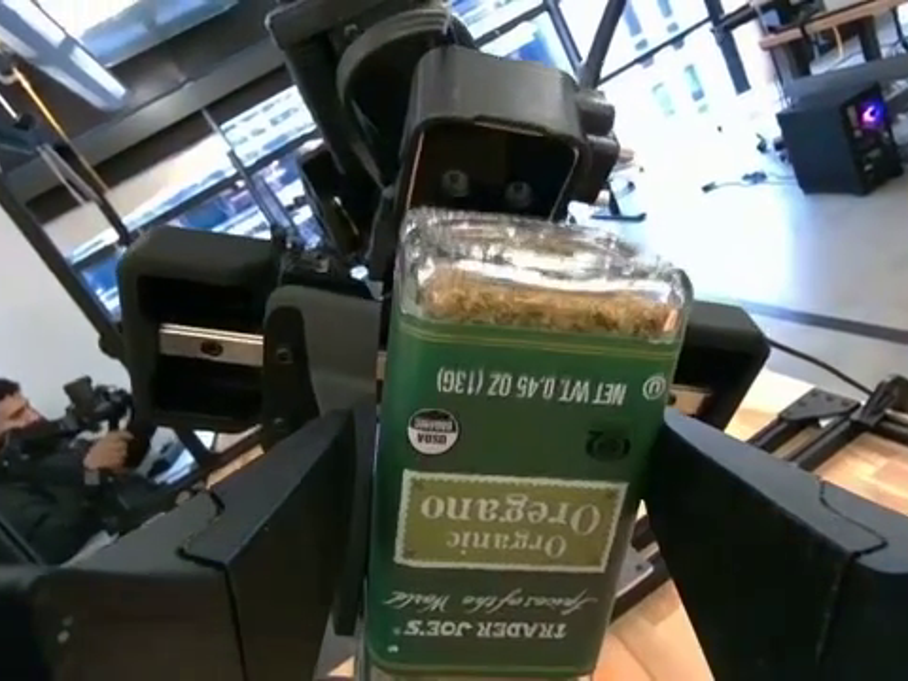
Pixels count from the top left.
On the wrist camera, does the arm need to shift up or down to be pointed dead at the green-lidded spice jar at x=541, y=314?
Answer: up
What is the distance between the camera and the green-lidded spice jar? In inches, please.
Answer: 3.2
